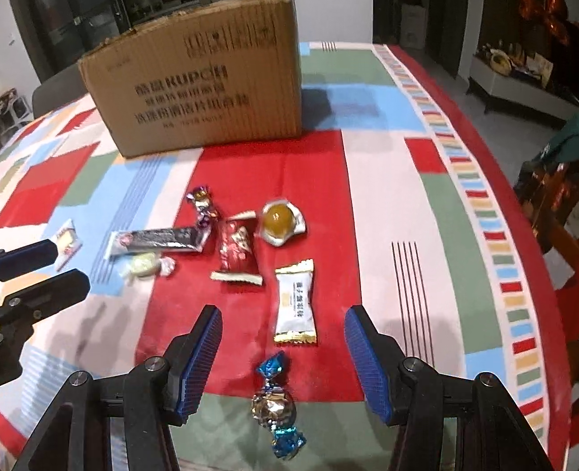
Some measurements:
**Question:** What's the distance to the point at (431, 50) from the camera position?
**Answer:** About 2368 millimetres.

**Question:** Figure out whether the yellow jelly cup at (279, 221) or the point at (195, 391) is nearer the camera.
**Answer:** The point at (195, 391).

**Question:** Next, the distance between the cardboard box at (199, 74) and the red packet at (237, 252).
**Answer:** About 174 millimetres.

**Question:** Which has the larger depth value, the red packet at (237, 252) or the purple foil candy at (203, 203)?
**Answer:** The purple foil candy.

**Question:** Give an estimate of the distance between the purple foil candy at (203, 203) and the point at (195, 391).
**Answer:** About 170 millimetres.

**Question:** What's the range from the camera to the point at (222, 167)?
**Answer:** About 272 millimetres.

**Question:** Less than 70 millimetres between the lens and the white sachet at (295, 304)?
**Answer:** No.

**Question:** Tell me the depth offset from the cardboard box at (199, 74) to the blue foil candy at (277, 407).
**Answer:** About -91 millimetres.

